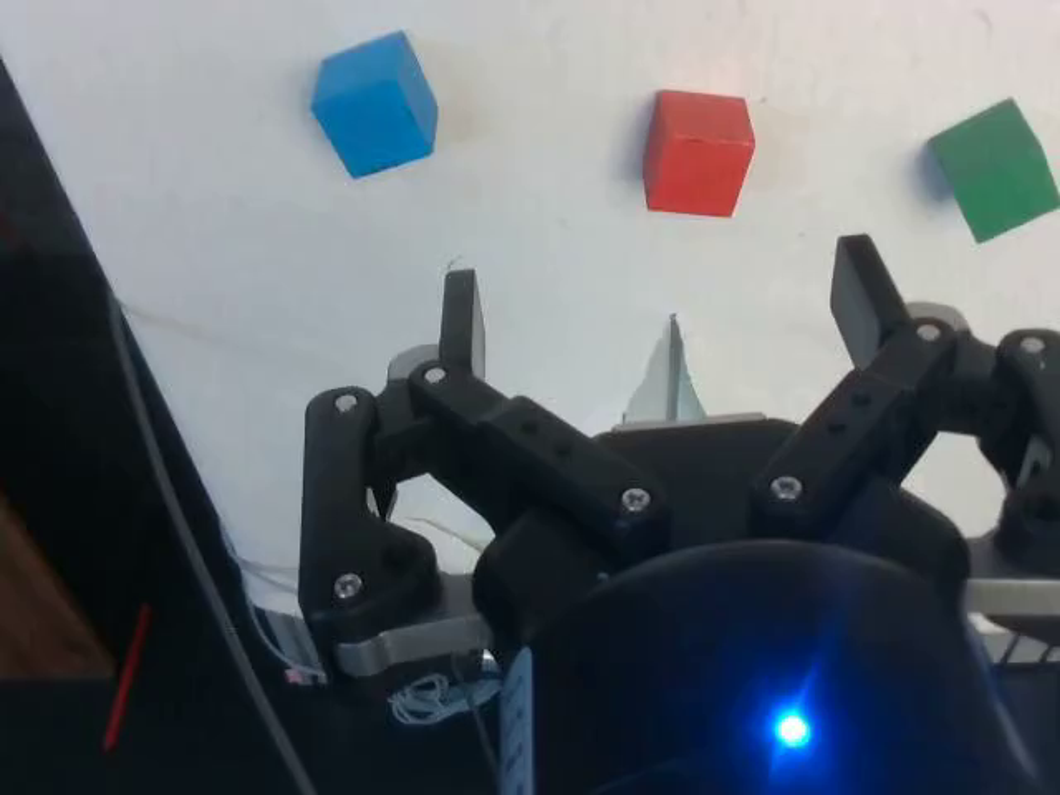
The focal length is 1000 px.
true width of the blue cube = 6.4 cm.
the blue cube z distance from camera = 51.8 cm.
